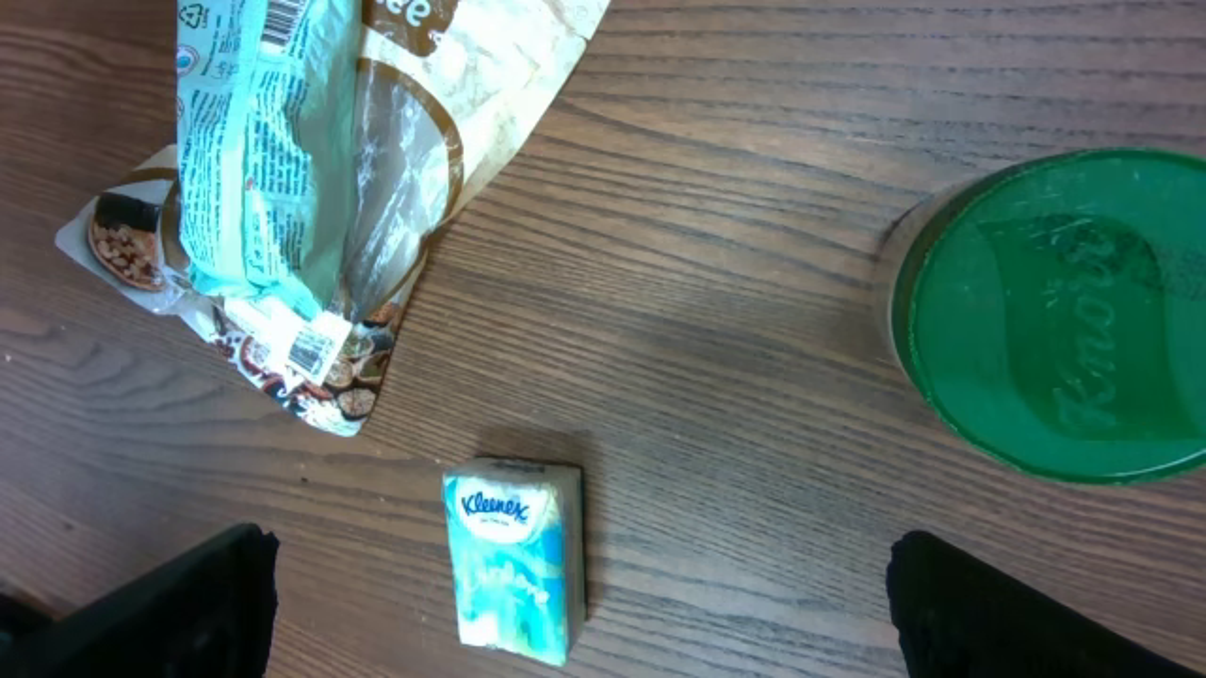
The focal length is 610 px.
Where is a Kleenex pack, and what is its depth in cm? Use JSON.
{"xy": [513, 500], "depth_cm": 23.2}
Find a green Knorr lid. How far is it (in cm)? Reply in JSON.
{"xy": [1048, 300], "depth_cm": 11.8}
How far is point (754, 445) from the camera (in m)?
0.226
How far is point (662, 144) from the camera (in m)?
0.220
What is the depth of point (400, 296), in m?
0.251
